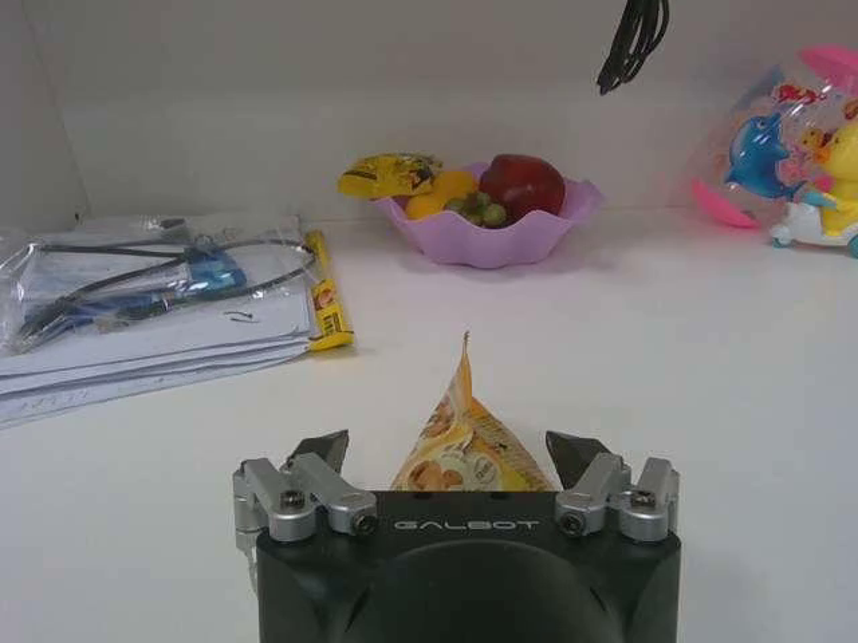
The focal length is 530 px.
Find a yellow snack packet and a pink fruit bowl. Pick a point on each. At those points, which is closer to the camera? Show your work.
Yellow snack packet: pixel (468, 449), depth ≈ 20.2 cm
Pink fruit bowl: pixel (485, 220), depth ≈ 45.2 cm
Compare the depths: 20.2 < 45.2
Closer: yellow snack packet
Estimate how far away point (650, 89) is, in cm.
57.5
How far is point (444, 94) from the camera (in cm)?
56.3
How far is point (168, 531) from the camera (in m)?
0.225
